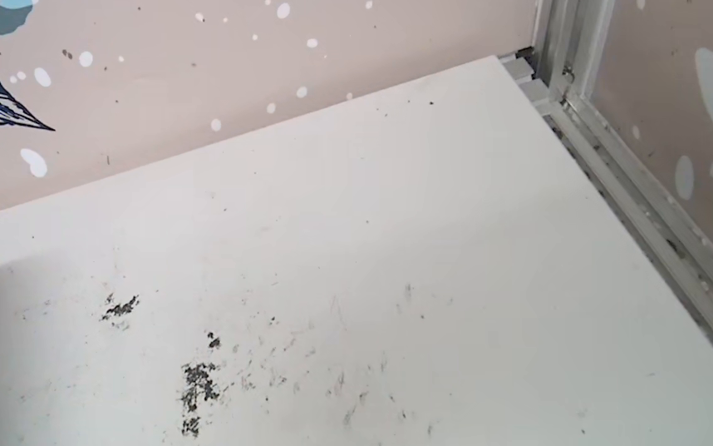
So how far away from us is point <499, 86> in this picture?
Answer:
486 mm.
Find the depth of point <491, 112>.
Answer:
468 mm.
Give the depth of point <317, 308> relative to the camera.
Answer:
367 mm.
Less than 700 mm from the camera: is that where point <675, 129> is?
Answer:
Yes.
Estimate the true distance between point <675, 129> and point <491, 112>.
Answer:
116 mm.
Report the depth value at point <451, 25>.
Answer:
496 mm.
